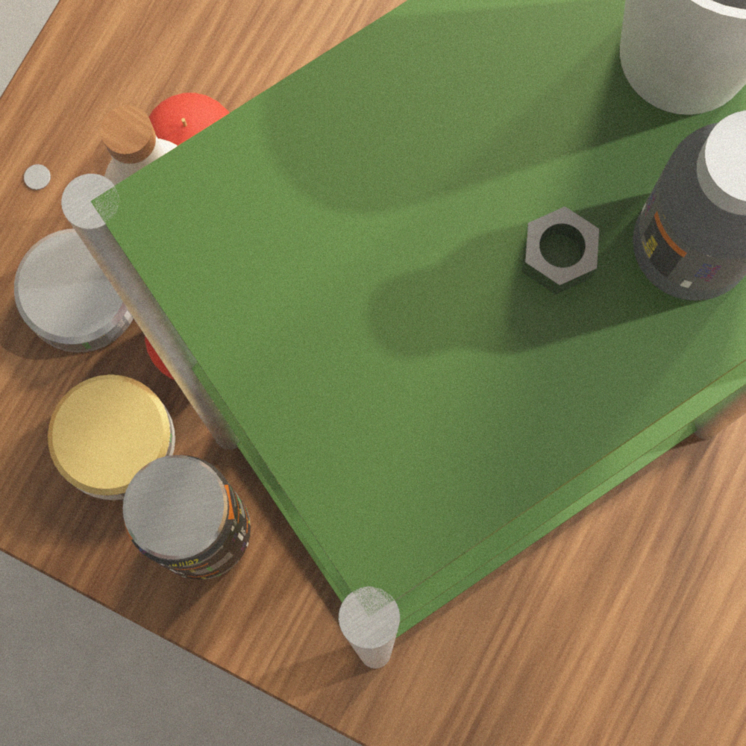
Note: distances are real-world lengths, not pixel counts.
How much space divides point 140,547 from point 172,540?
0.03 meters

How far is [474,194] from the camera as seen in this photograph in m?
0.56

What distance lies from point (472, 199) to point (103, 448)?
1.771 feet

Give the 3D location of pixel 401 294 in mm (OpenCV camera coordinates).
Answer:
(11, -29, 550)

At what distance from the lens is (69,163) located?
3.656 feet

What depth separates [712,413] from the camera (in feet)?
3.30

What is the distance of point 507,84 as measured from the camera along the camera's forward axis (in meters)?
0.57

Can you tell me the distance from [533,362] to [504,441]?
3.1 cm

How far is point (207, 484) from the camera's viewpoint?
92.1 cm

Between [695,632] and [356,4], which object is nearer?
[695,632]

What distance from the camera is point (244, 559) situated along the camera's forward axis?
105.3cm

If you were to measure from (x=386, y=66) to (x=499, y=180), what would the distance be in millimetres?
62

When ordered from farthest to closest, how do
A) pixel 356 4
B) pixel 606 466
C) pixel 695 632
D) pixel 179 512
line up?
pixel 356 4 → pixel 695 632 → pixel 179 512 → pixel 606 466

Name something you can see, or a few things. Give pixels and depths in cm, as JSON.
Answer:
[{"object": "coin", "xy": [37, 177], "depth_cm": 111.0}]

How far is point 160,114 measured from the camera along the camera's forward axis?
3.477 feet

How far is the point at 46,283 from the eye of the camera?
1.06 m

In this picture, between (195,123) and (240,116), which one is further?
(195,123)

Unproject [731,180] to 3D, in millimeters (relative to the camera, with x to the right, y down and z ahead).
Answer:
(111, -59, 462)
